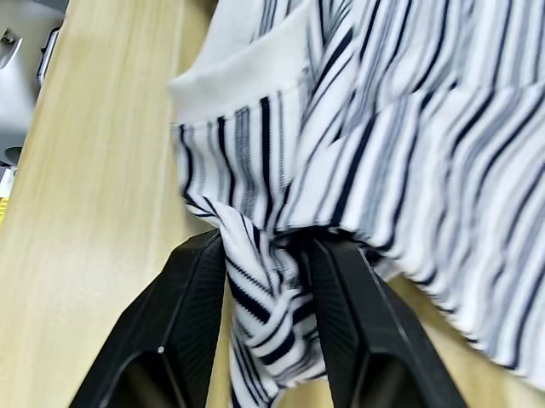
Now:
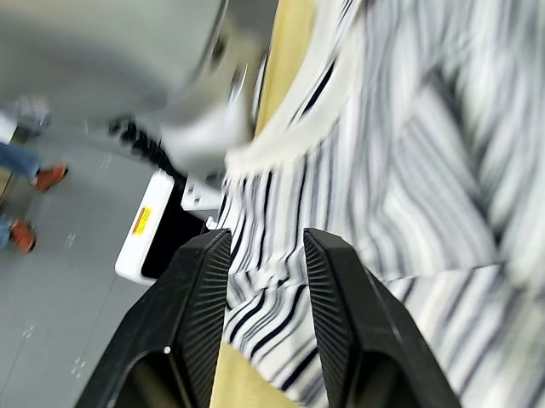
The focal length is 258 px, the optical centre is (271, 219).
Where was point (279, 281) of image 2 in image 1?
moved
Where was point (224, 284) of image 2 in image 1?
on the gripper
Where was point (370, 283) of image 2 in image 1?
on the gripper
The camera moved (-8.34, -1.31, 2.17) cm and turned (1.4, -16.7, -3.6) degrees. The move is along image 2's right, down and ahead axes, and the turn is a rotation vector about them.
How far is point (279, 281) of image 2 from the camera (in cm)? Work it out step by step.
Same point in image 1: it moved, so can't triangulate
Depth by eye ≈ 15.0 cm
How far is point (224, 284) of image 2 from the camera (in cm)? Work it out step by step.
Same point in image 1: it moves with the camera, so can't triangulate
Depth by eye ≈ 8.9 cm
